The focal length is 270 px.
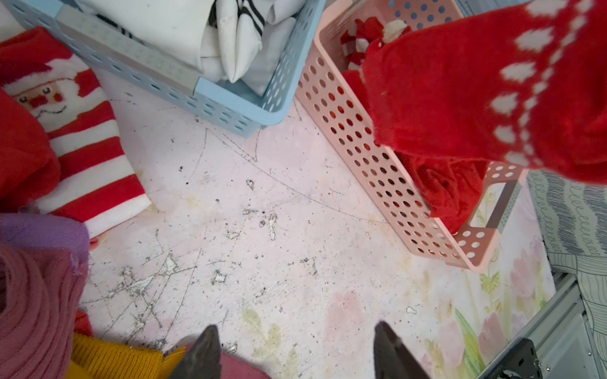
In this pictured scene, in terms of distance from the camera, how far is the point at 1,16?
201 mm

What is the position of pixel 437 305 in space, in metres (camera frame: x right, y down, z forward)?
(0.184, 0.149, 0.384)

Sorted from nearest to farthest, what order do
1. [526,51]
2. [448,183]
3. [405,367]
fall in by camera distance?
[405,367]
[526,51]
[448,183]

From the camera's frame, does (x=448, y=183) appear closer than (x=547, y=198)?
Yes

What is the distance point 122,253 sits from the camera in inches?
8.81

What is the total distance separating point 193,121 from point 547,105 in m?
0.253

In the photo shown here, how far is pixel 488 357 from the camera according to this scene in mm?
422

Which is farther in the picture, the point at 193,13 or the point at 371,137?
the point at 371,137

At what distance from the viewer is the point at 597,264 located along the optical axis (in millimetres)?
535

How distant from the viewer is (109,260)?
22.0 centimetres

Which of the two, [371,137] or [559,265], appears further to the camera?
[559,265]

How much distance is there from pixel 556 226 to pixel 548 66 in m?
0.615

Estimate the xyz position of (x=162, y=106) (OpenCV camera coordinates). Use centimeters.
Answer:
(-12.9, -7.2, 24.7)

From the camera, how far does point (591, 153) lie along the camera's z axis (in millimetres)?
115

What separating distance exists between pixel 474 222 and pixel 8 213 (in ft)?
1.437

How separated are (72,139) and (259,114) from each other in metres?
0.135

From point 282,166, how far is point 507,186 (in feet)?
0.952

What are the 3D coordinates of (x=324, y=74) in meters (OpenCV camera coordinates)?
(0.019, -0.100, 0.253)

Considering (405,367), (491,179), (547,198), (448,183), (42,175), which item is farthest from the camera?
(547,198)

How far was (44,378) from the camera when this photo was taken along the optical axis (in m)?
0.141

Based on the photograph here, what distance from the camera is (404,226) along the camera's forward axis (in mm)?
333

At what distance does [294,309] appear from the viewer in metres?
0.288

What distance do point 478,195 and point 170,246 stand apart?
1.084ft
